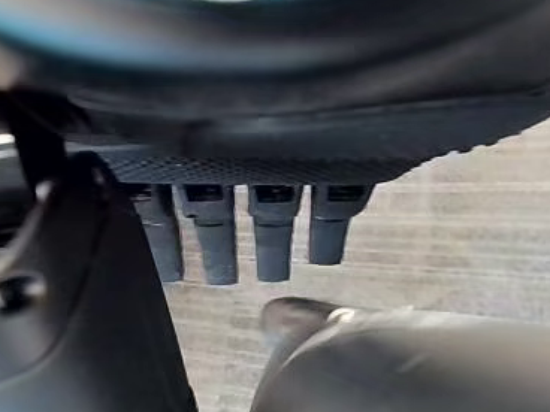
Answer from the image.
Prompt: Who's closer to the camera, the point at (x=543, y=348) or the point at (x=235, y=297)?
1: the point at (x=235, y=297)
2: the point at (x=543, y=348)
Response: 2: the point at (x=543, y=348)

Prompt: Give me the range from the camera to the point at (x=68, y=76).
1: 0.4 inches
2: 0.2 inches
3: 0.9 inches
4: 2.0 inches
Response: 4: 2.0 inches

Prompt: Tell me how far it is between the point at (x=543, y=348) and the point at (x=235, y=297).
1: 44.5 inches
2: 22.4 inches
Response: 2: 22.4 inches

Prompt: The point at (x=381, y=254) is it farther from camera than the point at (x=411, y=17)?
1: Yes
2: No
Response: 1: Yes

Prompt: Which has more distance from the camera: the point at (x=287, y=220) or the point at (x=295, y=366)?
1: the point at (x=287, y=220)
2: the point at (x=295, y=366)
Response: 1: the point at (x=287, y=220)

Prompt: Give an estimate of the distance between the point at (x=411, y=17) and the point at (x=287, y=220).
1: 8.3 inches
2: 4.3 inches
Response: 2: 4.3 inches

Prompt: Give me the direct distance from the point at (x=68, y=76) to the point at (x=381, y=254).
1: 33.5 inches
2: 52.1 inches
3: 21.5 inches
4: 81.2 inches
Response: 3: 21.5 inches

